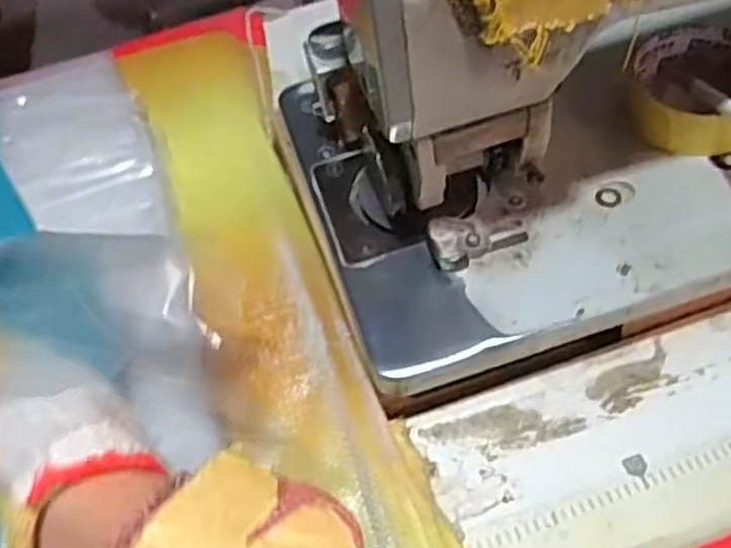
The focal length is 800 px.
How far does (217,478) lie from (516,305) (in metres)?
0.19

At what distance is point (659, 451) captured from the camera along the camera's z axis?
404 mm

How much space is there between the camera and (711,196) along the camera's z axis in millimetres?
437

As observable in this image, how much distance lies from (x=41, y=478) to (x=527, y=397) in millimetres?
252

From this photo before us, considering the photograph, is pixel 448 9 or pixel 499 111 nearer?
pixel 448 9

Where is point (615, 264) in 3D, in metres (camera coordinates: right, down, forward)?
(0.133, -0.005, 0.414)

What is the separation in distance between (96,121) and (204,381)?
22.0cm

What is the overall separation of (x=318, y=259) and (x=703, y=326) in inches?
8.85

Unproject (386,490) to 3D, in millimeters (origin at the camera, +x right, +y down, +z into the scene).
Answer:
(10, 106, 384)

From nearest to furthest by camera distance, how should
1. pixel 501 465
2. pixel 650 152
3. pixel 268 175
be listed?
pixel 501 465
pixel 650 152
pixel 268 175

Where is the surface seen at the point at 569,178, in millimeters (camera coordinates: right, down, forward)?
(118, -55, 455)

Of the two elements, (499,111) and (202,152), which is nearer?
(499,111)

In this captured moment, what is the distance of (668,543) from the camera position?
1.221ft

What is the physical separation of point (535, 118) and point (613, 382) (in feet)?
0.50

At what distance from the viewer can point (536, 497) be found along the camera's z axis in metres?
0.40

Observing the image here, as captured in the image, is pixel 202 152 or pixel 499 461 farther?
pixel 202 152

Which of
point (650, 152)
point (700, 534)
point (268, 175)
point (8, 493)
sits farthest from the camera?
point (268, 175)

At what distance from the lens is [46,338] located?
14.92 inches

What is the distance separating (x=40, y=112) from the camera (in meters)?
0.55

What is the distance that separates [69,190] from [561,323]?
0.30m

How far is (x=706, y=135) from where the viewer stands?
44.2cm

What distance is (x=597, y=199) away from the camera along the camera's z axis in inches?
17.52

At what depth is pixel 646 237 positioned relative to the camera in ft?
1.39
